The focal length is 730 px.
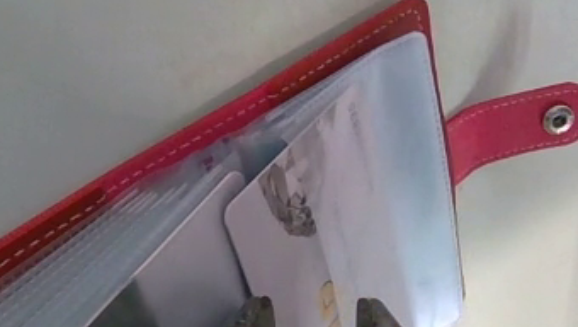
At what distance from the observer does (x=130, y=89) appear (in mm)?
140

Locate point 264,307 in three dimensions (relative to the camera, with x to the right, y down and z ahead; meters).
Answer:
(-0.005, 0.027, 0.137)

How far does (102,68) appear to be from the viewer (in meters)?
0.14

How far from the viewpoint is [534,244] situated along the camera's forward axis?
0.905ft

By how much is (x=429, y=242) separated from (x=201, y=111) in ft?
0.27

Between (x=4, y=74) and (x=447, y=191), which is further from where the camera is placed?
(x=447, y=191)

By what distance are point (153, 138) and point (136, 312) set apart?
0.124ft

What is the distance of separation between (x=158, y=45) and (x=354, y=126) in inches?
2.01

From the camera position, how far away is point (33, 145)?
128 mm

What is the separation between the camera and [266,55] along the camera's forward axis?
163mm

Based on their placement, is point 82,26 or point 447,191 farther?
point 447,191

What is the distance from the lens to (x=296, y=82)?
0.547ft

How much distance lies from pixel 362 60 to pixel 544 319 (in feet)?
0.58

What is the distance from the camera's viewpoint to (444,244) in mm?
206

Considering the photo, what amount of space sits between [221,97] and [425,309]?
93mm

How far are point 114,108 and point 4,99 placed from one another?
0.02 m

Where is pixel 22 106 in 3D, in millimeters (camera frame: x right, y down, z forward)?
(-45, -9, 126)

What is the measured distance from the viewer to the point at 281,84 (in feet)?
0.54

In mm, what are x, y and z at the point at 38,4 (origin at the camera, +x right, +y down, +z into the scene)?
(-41, -26, 125)

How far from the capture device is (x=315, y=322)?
0.17 meters
